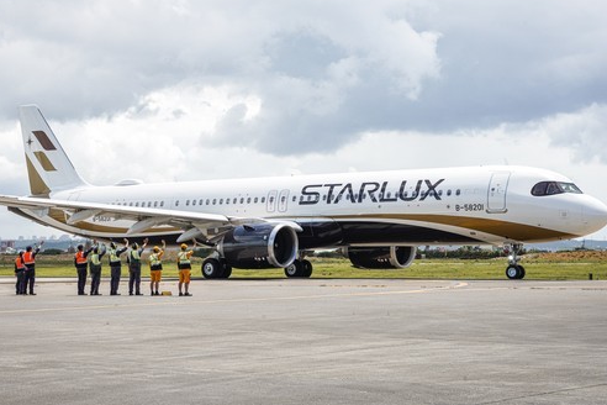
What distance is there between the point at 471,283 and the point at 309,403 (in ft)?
85.1

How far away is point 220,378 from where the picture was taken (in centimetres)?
1056

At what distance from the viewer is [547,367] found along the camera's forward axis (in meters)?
11.2

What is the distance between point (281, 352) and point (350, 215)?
87.6 ft

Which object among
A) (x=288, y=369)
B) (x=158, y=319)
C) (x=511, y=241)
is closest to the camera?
(x=288, y=369)

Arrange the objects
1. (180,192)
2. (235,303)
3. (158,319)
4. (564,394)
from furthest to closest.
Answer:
(180,192) > (235,303) > (158,319) > (564,394)

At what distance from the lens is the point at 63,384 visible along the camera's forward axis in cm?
1014

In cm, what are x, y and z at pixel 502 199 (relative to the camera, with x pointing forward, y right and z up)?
(3613, 720, 11)

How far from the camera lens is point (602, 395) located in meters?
9.11

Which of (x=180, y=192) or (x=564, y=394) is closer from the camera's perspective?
(x=564, y=394)

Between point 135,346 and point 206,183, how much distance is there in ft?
109

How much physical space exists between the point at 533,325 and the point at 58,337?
7.79m

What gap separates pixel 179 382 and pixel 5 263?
72.0m

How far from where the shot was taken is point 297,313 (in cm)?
2031

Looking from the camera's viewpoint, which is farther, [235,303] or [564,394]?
[235,303]

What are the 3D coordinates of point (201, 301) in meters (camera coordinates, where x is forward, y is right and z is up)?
(24.55, -2.51, -2.45)

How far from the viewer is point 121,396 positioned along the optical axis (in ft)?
30.6

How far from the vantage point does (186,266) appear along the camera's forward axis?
91.8 feet

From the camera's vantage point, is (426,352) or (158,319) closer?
(426,352)

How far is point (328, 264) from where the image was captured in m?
71.8

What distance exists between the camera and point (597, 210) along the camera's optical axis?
117ft

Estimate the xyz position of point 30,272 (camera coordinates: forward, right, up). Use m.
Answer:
(29.55, -8.14, -2.08)

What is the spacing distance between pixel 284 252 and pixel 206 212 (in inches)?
272
